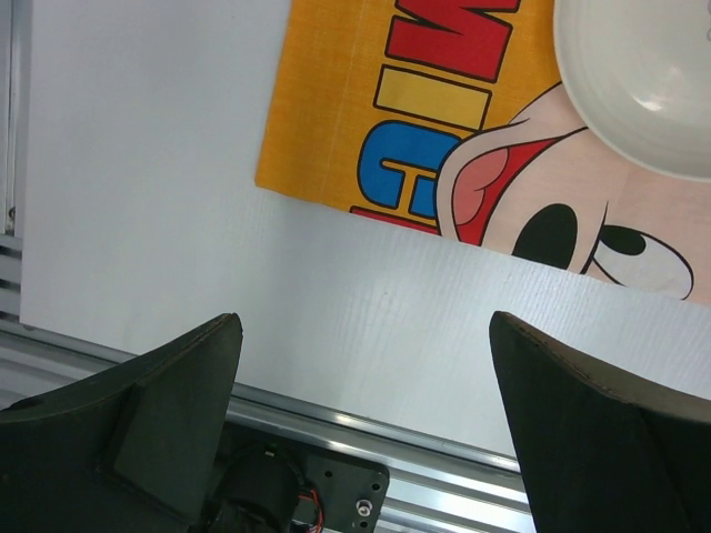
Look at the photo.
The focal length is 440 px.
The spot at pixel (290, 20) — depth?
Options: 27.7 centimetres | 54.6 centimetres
27.7 centimetres
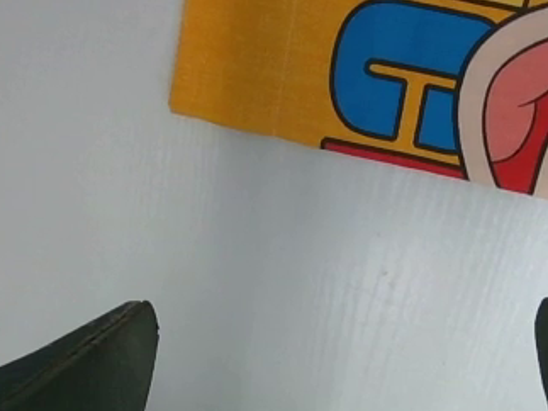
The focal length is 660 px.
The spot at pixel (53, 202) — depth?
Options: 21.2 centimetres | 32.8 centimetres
32.8 centimetres
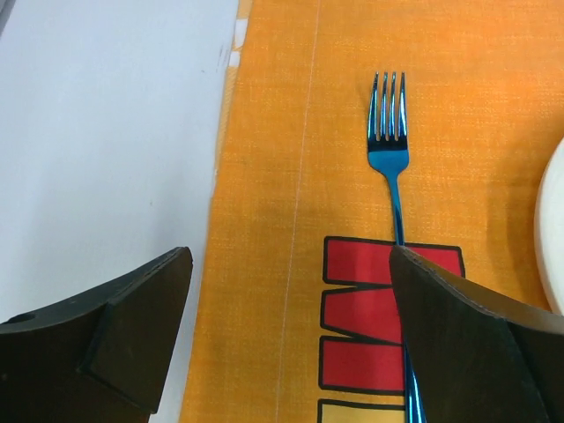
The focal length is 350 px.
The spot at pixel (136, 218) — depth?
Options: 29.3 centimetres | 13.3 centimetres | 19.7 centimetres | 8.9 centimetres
19.7 centimetres
